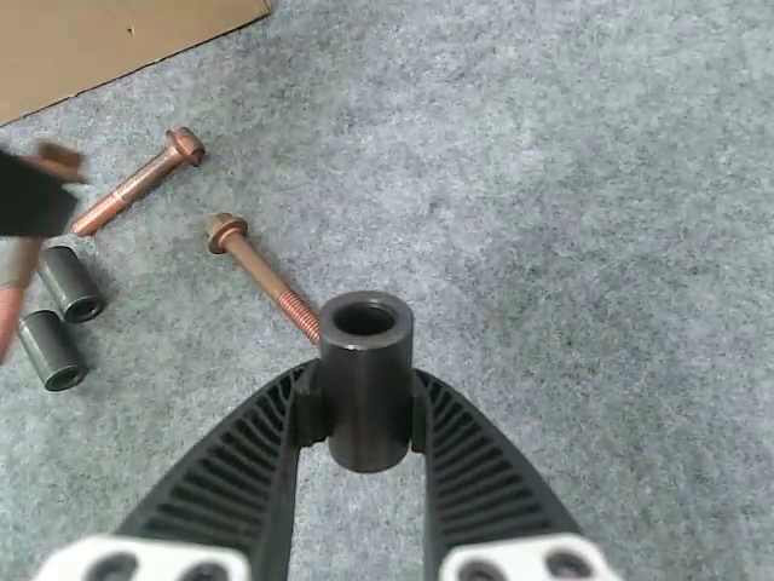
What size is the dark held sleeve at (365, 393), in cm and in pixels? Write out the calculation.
True size ≈ 4.1 cm
Opposite edges: (365, 292), (365, 472)
Size in pixels = 472 - 292 = 180 px
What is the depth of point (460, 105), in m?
0.257
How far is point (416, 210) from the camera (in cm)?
24.6
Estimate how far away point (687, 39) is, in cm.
24.8
